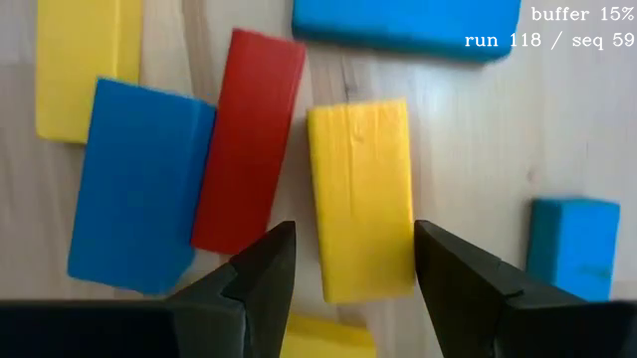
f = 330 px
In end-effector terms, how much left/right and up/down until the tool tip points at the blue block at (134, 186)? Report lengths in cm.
6.5 centimeters to the left, 2.2 centimeters up.
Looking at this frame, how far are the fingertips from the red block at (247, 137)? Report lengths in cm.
About 4.8 centimeters.
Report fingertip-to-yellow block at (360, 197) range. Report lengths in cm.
About 1.9 centimeters.
